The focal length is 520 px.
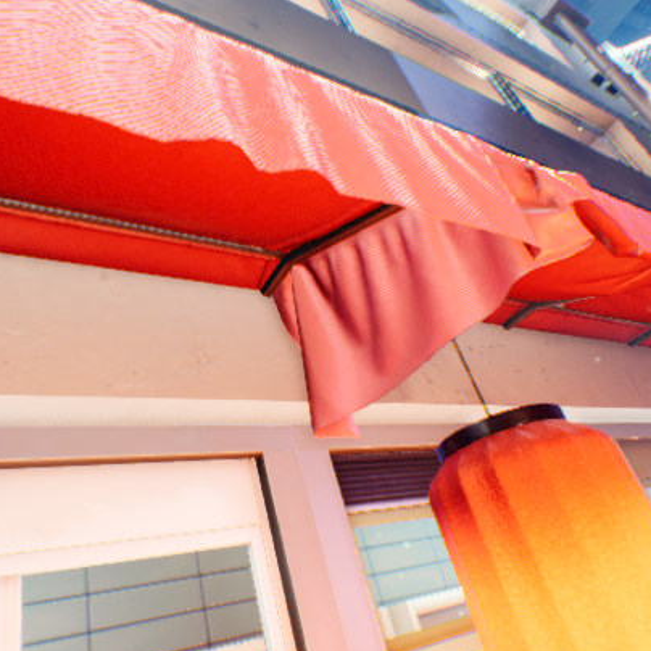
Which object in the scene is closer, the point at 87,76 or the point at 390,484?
the point at 87,76

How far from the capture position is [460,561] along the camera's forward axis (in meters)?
1.18

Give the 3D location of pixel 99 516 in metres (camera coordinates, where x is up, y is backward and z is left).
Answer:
(-0.54, -1.37, 0.64)

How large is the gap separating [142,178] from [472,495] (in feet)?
3.27

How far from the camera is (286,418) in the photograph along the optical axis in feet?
6.16

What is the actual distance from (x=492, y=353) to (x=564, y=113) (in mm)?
6957

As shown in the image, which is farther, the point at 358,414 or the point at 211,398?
the point at 358,414

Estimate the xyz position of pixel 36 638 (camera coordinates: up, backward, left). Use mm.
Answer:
(-1642, -2493, 1516)

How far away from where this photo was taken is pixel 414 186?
2.91 ft

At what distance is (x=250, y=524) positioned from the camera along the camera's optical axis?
1.61 m

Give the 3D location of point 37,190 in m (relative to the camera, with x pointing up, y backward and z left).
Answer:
(0.32, -1.19, 0.69)

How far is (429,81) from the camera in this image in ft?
15.7

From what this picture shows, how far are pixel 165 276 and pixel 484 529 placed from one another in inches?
50.5

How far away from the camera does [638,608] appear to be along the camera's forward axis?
969mm

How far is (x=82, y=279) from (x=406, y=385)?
1.30 meters

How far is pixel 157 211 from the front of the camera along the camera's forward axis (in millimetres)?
1299

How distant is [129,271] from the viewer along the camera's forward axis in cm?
172

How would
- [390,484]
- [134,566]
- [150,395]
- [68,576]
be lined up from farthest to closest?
[134,566], [68,576], [390,484], [150,395]

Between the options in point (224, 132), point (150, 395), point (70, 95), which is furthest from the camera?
point (150, 395)

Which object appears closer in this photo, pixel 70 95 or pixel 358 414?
pixel 70 95

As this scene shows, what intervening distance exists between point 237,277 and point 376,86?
273cm

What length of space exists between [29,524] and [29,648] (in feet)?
5.97

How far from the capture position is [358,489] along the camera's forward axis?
1.92 metres
